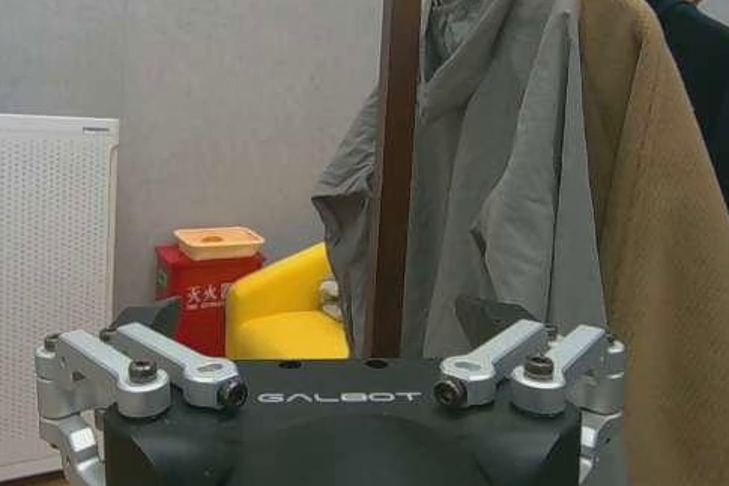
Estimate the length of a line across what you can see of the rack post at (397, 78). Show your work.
Actual size: about 4.3 cm
Opposite edges: (379, 78), (416, 80)
Size in the image = sqrt((416 - 379)^2 + (80 - 78)^2) = 37 px
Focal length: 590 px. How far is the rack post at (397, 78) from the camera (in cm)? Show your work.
Depth = focal length * actual size / size in the image = 590 * 4.3 / 37 = 68.6 cm
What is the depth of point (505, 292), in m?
0.46
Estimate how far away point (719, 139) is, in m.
0.55
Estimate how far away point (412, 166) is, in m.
0.70
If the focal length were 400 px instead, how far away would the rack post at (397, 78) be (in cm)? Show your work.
Depth = focal length * actual size / size in the image = 400 * 4.3 / 37 = 46.5 cm
